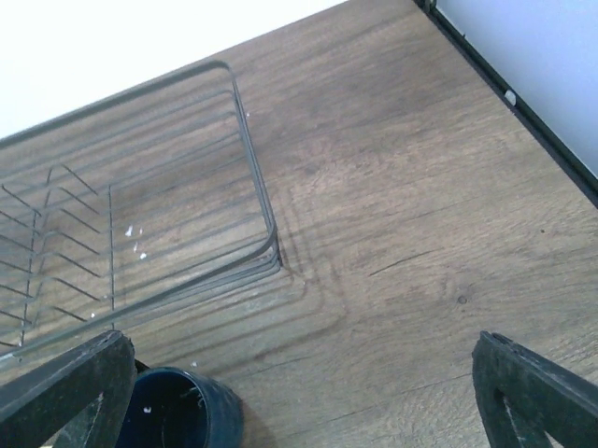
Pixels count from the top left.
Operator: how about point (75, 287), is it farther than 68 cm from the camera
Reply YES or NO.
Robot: NO.
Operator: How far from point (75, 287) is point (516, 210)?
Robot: 50.9 cm.
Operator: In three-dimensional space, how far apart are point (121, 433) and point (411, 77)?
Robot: 50.9 cm.
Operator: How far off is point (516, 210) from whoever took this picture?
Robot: 37.5 cm.
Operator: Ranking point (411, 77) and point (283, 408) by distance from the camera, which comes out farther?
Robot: Point (411, 77).
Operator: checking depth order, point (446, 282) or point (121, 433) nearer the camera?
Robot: Point (121, 433).
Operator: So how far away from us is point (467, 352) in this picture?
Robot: 32.4 cm.
